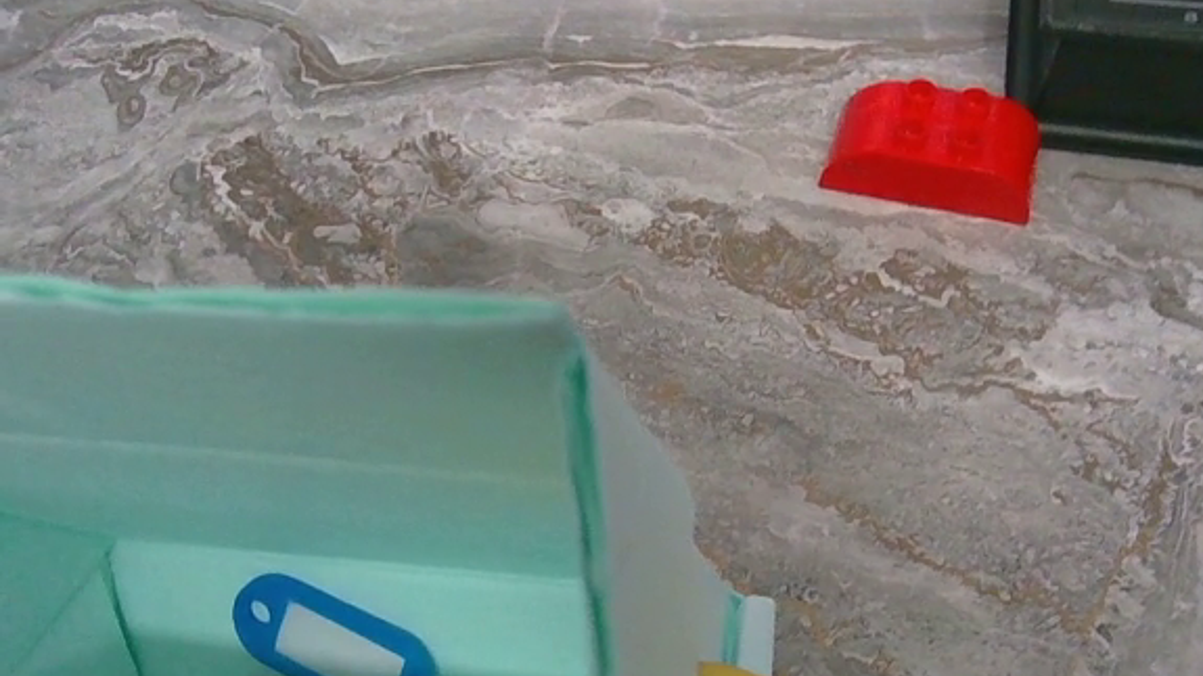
How wide is the red block where the fingers would close on it?
1) 1.4 inches 2) 14.6 inches 3) 3.0 inches 4) 6.7 inches
1) 1.4 inches
I'd like the distance from the camera to the red block.
1) 20.0 inches 2) 9.3 inches 3) 92.9 inches 4) 43.1 inches
2) 9.3 inches
How long is the red block in actual size?
1) 2.3 inches 2) 3.5 inches 3) 5.4 inches
1) 2.3 inches
